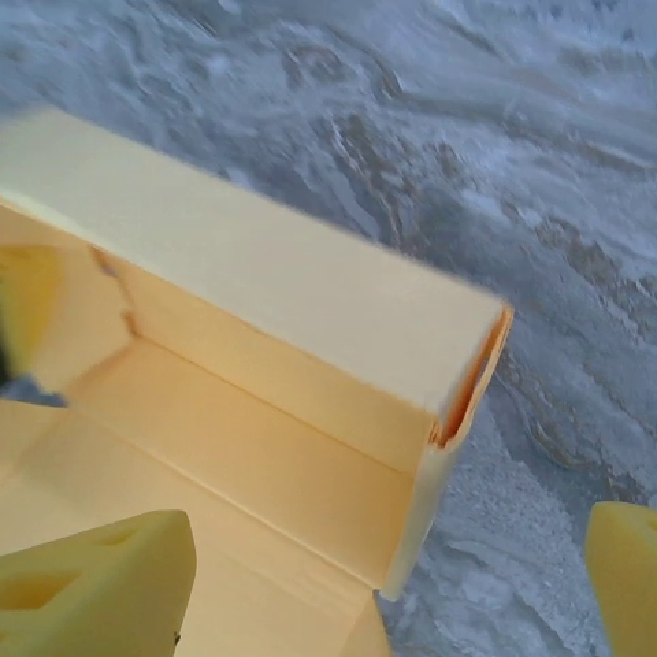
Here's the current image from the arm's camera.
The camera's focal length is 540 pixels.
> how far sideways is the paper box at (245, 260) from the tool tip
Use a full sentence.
The lateral move that lines the hand up with the paper box at (245, 260) is 3.2 centimetres left.
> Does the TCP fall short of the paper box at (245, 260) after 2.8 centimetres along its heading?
Yep
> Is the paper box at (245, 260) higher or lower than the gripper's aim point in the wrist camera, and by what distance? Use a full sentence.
In gripper coordinates, the vertical delta from the gripper's pointing axis to the paper box at (245, 260) is 3.4 centimetres up.
